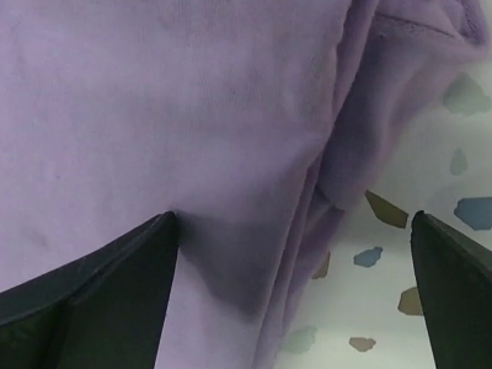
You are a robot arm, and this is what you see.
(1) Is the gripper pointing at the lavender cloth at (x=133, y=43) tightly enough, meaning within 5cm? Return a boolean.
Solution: False
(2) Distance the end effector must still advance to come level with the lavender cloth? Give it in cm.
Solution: 1.3cm
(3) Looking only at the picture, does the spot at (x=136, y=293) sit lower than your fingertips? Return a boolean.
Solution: True
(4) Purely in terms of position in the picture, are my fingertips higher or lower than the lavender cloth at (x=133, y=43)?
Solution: Lower
